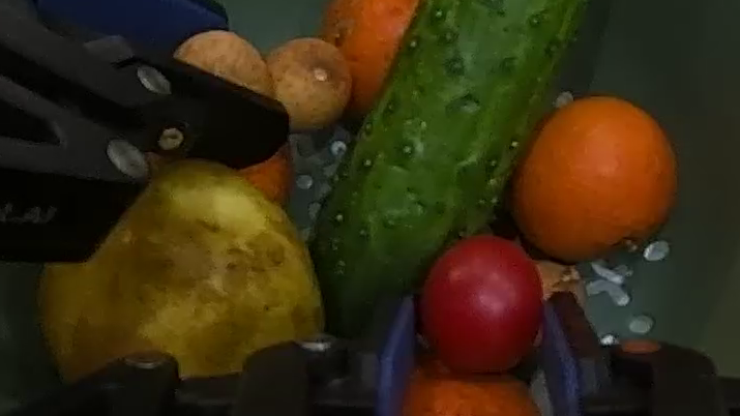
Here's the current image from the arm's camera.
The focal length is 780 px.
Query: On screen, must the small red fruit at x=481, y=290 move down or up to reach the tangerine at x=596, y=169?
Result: up
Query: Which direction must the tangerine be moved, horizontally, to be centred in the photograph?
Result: left
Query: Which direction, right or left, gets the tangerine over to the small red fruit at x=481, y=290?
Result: left
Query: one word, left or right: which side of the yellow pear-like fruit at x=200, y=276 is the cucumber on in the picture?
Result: right
